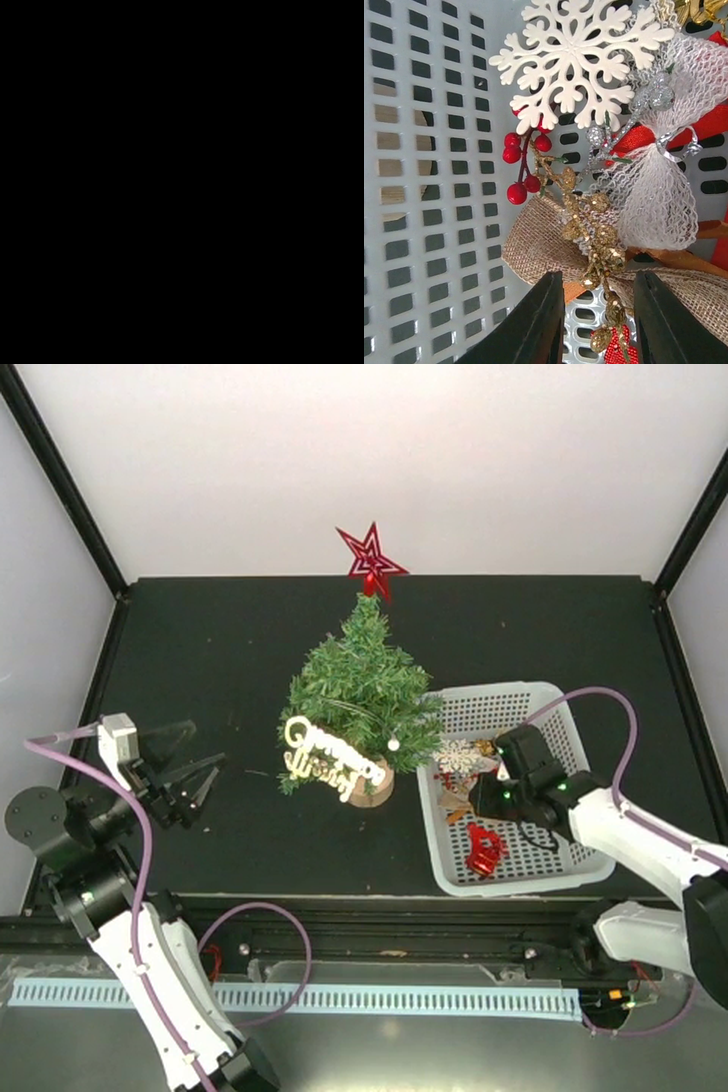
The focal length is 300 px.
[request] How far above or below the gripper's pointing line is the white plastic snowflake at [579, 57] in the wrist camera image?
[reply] up: 64 mm
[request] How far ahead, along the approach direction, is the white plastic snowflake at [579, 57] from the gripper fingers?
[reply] 71 mm
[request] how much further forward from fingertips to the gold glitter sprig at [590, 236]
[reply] 30 mm
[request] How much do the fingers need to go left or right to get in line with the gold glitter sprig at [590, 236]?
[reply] left: 3 mm
